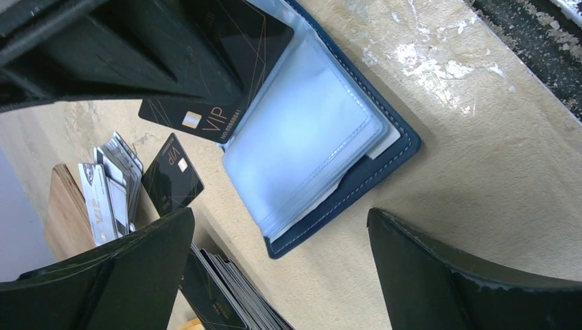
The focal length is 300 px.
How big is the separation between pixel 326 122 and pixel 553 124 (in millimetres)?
85

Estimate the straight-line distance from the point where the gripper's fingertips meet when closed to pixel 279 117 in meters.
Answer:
0.051

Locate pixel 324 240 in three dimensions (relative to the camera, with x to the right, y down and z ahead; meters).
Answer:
(0.017, 0.044, 0.175)

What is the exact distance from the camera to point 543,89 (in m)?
0.103

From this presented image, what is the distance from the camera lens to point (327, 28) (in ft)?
0.468

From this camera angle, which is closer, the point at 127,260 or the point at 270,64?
the point at 127,260

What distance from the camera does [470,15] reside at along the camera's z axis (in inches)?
4.32

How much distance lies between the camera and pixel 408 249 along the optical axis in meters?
0.099

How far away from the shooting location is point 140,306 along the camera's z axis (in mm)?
96

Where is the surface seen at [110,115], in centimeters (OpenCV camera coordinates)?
(-18.6, -5.2, 29.4)

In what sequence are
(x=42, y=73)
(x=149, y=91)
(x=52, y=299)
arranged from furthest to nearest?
(x=149, y=91) > (x=42, y=73) > (x=52, y=299)

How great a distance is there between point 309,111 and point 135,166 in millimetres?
214

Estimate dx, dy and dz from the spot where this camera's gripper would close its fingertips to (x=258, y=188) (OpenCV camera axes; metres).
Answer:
(-0.013, -0.012, 0.021)

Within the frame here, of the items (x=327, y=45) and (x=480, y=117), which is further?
(x=327, y=45)

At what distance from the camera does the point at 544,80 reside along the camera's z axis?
0.341ft

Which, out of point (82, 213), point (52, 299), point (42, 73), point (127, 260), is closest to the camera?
point (52, 299)

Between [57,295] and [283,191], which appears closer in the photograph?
[57,295]

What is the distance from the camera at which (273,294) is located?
0.214 m

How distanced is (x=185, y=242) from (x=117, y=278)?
0.174 ft

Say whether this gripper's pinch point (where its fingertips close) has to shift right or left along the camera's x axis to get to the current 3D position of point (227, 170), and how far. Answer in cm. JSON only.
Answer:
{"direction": "left", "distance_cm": 3.5}

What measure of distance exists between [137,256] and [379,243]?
0.313ft

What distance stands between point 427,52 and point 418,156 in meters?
0.044

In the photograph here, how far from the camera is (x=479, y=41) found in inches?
4.33

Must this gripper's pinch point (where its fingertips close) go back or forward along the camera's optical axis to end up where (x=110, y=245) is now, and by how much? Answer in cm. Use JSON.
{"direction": "back", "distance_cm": 5.3}

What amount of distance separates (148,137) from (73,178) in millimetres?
223

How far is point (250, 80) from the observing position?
0.504ft

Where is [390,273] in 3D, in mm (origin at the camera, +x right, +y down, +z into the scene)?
(37, 41, 115)
